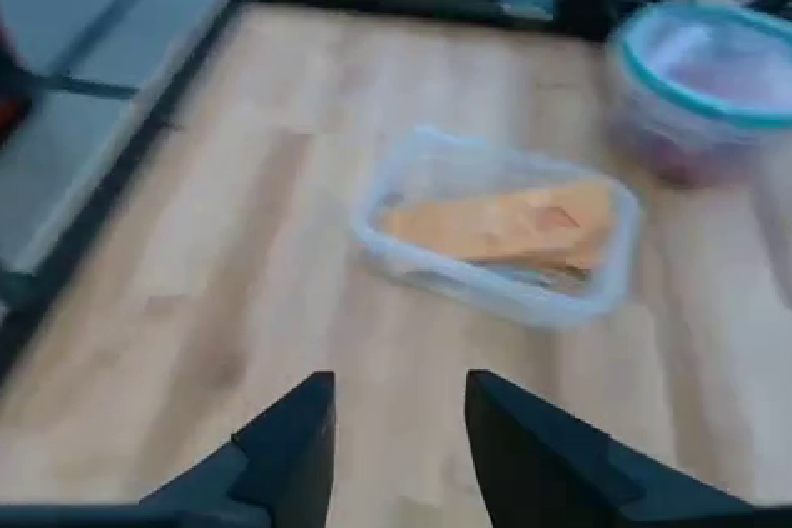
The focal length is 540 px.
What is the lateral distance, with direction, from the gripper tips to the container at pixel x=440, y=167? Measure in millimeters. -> 58 mm right
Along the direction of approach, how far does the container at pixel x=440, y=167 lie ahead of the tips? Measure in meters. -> ~0.37 m
